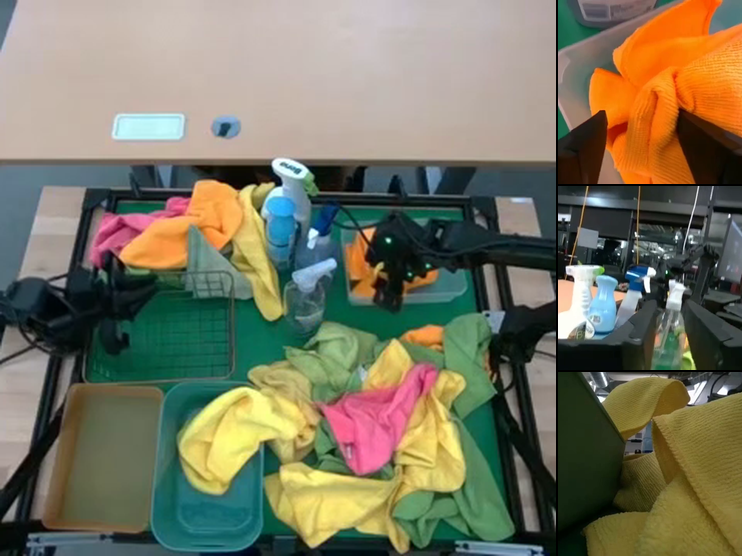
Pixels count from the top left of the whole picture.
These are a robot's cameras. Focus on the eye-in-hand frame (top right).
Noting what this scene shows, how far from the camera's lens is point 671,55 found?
12.1 centimetres

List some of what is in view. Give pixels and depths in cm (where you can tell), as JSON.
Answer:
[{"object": "clear basket", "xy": [572, 76]}, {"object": "orange towel", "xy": [706, 97], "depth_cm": 9.3}]

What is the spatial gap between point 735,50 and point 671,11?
50 millimetres

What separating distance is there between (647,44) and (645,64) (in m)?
0.01

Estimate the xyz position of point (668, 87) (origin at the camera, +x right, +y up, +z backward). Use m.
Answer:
(0.010, 0.003, -0.092)

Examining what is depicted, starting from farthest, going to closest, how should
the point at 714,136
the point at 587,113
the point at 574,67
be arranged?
the point at 587,113 → the point at 574,67 → the point at 714,136

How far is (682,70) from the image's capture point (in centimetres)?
9.5

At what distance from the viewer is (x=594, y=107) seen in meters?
0.12

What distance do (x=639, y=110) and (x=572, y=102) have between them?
9.4cm

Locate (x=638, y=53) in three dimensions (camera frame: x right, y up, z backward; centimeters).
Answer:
(-0.8, 2.7, -11.5)

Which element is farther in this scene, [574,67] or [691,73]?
[574,67]

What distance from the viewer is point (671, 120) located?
93mm

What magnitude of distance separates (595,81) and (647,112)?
0.05 meters

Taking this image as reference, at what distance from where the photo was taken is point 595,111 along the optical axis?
0.12m

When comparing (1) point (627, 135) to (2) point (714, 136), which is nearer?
(2) point (714, 136)

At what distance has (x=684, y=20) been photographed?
0.417 feet

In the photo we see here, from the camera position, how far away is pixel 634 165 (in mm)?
108

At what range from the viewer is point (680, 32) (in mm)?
132
